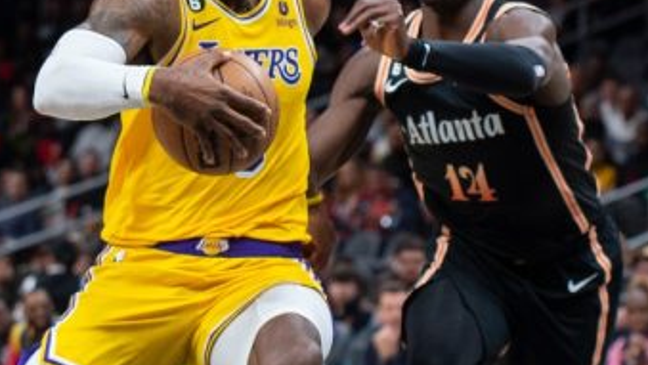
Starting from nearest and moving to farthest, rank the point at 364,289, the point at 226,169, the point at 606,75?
the point at 226,169
the point at 364,289
the point at 606,75

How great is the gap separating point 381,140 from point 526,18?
1177 cm

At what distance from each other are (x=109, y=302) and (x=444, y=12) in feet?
4.46

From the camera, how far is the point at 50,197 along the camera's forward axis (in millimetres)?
19928

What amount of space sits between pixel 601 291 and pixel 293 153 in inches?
42.2

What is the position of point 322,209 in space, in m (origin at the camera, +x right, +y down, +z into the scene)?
(-0.01, 0.07, 6.57)

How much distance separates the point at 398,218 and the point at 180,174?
10.5 metres

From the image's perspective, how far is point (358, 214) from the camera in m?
16.9

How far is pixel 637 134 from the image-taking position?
16.6m

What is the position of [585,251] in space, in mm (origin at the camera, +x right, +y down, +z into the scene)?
(719, 189, 6558)

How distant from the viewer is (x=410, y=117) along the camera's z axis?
649cm

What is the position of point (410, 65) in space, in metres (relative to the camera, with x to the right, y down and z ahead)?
(0.21, -0.29, 5.90)

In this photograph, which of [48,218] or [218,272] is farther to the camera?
[48,218]

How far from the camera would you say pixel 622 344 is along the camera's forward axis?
1328cm

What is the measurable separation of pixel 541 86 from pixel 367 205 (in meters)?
10.7

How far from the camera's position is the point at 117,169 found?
602cm

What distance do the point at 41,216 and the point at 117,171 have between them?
14578 mm

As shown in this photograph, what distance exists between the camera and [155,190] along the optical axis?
19.4 ft

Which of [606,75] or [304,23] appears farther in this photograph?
[606,75]

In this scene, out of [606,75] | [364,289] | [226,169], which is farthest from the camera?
[606,75]

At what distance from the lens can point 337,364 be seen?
46.7 feet

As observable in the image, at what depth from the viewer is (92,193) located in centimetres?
2024

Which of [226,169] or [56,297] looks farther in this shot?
[56,297]
